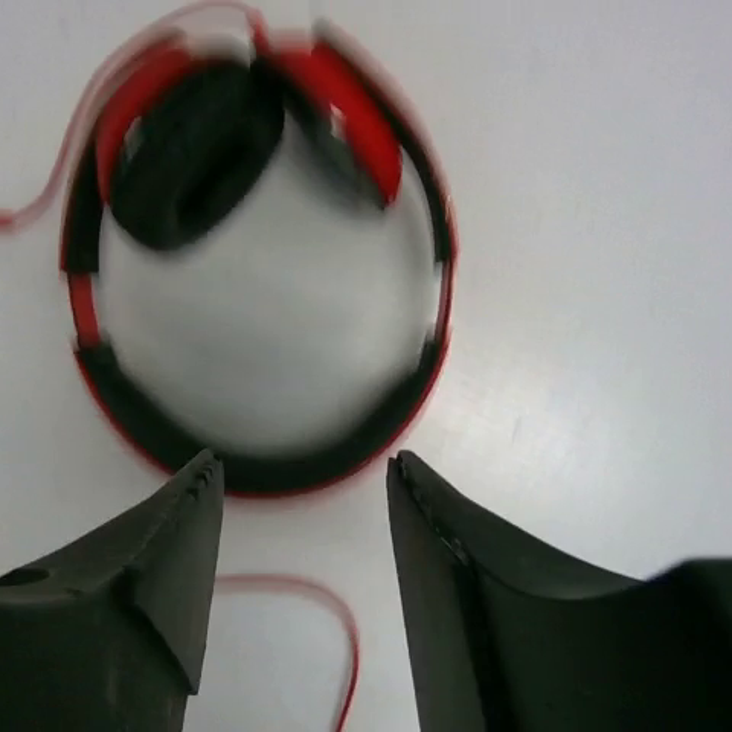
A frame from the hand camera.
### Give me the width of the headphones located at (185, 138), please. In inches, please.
7.2 inches

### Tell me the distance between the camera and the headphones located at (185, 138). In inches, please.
9.0 inches

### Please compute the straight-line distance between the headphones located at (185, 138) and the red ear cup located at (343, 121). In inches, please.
2.4 inches

